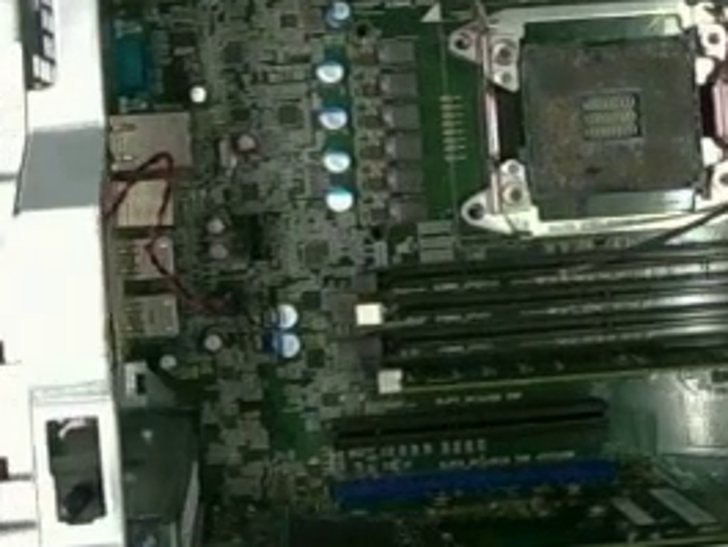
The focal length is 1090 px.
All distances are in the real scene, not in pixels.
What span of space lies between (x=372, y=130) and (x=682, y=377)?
0.131m

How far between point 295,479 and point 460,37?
15.5cm

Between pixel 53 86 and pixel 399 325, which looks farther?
pixel 399 325

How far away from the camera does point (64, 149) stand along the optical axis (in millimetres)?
212

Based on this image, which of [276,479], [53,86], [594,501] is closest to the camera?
[53,86]

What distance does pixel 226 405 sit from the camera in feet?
1.181

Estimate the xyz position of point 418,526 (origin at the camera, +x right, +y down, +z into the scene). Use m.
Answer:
(0.015, 0.073, 0.330)

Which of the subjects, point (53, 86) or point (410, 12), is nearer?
point (53, 86)

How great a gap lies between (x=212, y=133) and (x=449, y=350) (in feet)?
0.343

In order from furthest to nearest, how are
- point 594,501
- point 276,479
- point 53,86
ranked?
point 276,479
point 594,501
point 53,86

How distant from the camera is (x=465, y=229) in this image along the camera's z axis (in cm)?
36.3

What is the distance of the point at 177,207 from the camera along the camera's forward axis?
1.117 feet

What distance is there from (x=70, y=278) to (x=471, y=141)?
18.8 centimetres

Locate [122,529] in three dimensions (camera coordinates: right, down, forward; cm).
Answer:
(-4.6, 4.8, 20.8)

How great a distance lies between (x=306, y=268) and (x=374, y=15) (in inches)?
3.40

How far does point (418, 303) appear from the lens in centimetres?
36.0

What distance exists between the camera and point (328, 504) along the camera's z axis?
14.34 inches

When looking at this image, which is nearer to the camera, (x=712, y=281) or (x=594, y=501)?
(x=594, y=501)

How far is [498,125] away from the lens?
360 mm

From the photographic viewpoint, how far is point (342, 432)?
1.172 ft

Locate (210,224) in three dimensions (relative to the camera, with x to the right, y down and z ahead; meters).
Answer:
(-0.049, -0.016, 0.343)

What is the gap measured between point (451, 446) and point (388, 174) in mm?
91

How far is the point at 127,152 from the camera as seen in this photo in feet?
1.055
